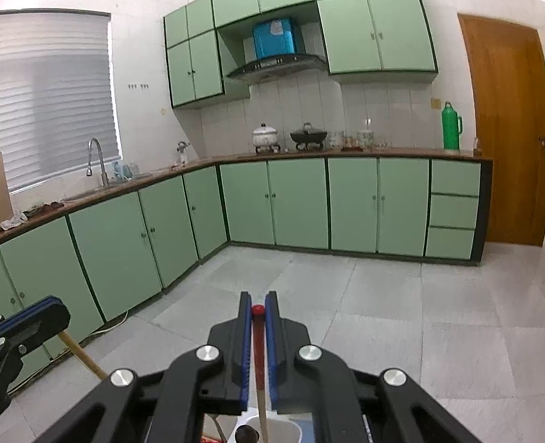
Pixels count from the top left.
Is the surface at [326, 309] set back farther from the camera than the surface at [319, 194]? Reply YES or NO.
NO
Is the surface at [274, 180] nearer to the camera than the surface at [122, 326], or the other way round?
the surface at [122, 326]
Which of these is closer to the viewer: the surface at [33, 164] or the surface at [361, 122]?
the surface at [33, 164]
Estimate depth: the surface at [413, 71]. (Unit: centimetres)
148 cm
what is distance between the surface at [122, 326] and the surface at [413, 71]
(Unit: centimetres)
251 cm
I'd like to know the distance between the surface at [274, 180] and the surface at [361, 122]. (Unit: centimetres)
93 cm
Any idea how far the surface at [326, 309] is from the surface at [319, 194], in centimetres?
86 cm
